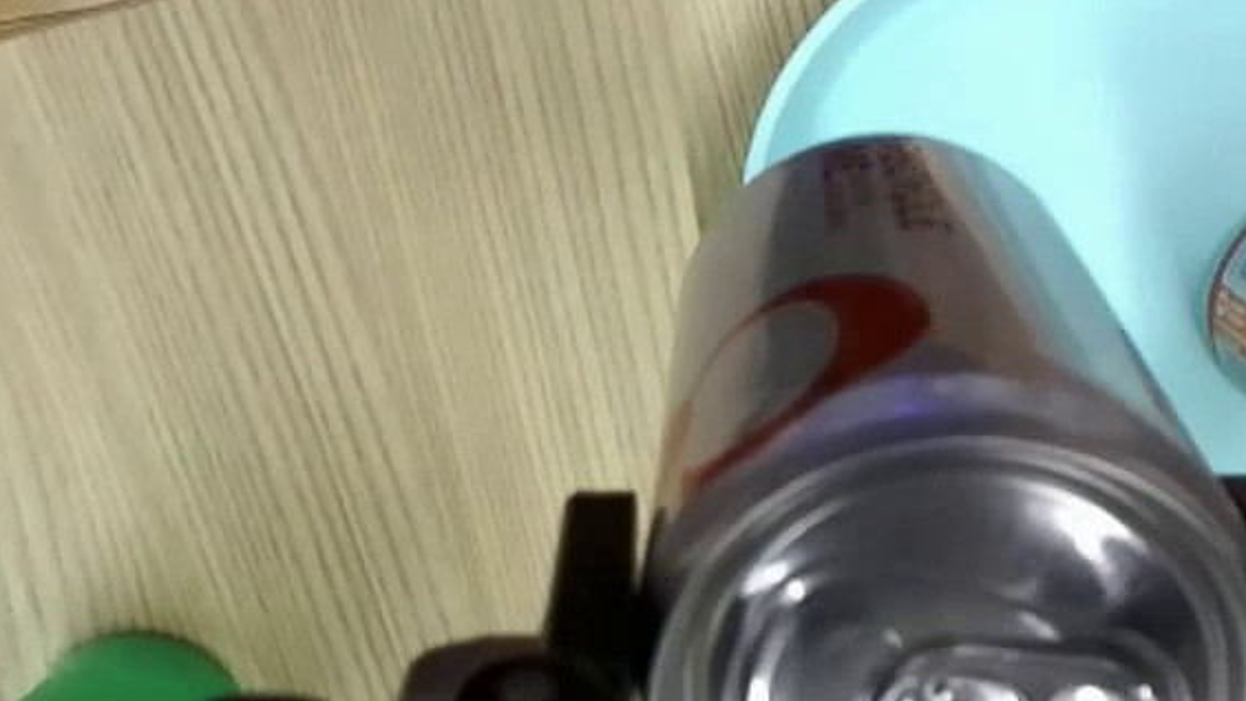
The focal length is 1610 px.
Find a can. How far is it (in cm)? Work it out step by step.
Pixel: (970, 653)
Edges: (652, 538), (1241, 528)
Size in pixels = sqrt((1241 - 652)^2 + (538 - 528)^2) = 589 px
Actual size: about 5.0 cm
Depth = focal length * actual size / size in pixels = 1610 * 5.0 / 589 = 13.7 cm
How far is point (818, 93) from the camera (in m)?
0.363
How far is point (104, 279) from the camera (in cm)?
38.2
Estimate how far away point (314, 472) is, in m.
0.399
